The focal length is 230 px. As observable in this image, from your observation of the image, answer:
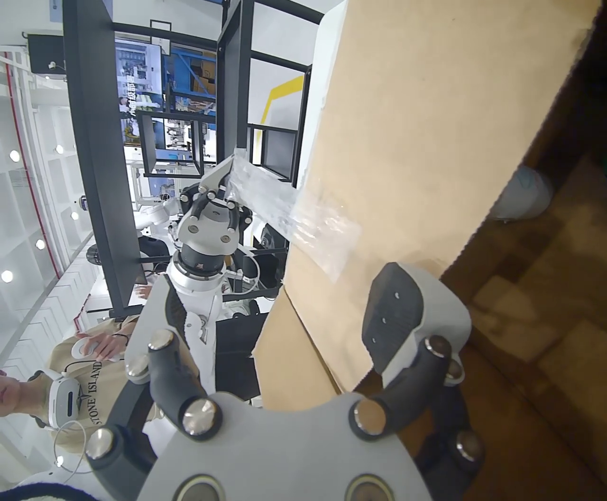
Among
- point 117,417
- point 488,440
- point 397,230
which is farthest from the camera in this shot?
point 488,440

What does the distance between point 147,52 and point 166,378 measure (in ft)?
11.57

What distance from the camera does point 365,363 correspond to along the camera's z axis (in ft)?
0.43

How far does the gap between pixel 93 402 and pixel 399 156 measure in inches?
41.81

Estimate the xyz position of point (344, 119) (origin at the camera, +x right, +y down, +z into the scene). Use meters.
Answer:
(0.026, -0.074, 0.132)

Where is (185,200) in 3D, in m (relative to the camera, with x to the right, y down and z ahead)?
(-0.131, -0.052, 0.260)

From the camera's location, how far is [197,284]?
313mm

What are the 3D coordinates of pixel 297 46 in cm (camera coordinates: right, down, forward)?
(-2.2, -142.5, 156.1)

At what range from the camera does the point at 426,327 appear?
7.4 cm

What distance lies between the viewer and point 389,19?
0.10 meters

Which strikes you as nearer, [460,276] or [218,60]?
[460,276]

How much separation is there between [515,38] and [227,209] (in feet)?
0.90

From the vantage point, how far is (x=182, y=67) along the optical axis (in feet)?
8.22

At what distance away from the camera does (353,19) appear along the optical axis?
0.12 metres

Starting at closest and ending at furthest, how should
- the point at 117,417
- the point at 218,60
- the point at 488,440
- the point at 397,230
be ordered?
the point at 117,417, the point at 397,230, the point at 488,440, the point at 218,60

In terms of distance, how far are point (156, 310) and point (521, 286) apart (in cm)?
25.5

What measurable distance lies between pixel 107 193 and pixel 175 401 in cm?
68.1

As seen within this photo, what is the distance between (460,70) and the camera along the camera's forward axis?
7.6 centimetres

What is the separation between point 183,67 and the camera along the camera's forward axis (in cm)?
251.7

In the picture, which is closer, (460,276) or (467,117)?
(467,117)

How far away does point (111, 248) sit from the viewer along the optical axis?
0.55 m

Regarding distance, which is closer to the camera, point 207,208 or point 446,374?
point 446,374

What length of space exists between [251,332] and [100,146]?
2.518 ft
